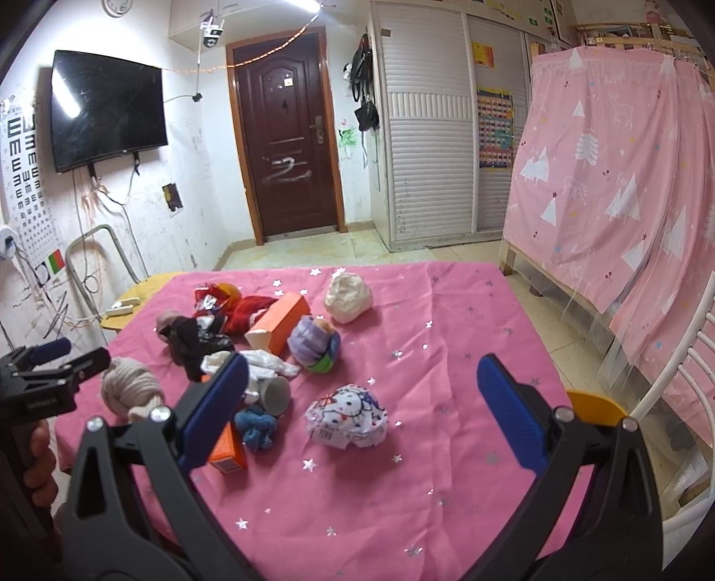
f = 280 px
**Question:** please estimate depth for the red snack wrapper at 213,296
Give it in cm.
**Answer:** It's 32.3 cm away.

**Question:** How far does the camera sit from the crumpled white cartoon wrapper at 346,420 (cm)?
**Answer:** That's 16.5 cm.

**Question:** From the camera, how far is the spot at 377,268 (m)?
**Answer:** The depth is 0.410 m.

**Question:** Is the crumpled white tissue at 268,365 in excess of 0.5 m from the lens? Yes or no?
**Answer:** No.

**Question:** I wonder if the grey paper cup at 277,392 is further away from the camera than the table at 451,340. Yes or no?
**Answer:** No.

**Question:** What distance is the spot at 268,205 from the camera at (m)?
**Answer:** Maybe 2.456 m.

